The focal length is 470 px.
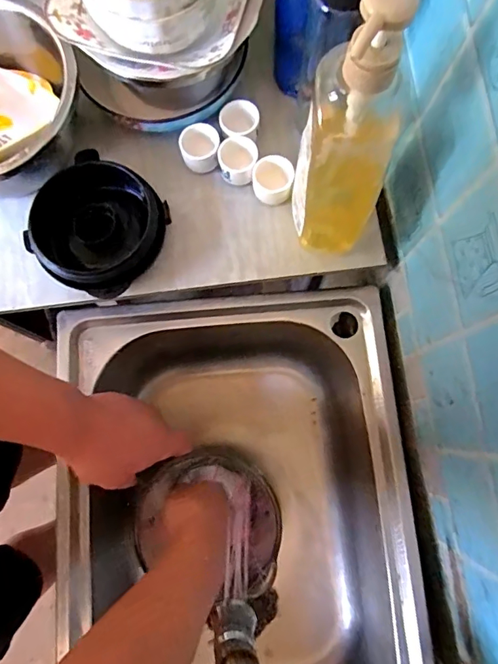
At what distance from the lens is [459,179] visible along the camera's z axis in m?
0.371

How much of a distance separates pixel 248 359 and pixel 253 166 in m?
0.278

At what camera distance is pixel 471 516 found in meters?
0.431

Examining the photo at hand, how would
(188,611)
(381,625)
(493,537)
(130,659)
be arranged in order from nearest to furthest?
(130,659) < (188,611) < (493,537) < (381,625)

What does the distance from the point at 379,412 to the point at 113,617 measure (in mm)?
344

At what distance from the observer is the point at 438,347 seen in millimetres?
448

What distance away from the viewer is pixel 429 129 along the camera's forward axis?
1.370 ft

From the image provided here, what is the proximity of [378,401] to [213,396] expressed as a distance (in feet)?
0.809

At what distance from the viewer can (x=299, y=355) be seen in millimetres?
670

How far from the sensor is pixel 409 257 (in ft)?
1.614

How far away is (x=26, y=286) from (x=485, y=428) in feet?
1.561

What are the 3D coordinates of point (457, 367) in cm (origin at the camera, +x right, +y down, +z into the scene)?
(18.2, 3.1, 41.3)

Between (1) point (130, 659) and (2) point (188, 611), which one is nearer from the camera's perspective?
(1) point (130, 659)

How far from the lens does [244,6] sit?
0.462 m

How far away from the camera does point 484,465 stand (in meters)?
0.382

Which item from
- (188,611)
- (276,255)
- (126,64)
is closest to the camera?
(188,611)

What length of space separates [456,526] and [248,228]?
37.0 centimetres

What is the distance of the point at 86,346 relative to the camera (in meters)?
0.552

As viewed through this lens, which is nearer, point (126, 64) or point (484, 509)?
point (484, 509)

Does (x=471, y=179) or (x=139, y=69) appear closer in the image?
(x=471, y=179)

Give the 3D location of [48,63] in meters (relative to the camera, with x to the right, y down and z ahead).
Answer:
(-0.229, -0.306, 0.539)

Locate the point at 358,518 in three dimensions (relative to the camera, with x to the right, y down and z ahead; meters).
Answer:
(0.149, 0.255, 0.648)

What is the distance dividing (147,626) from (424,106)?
48.1 cm
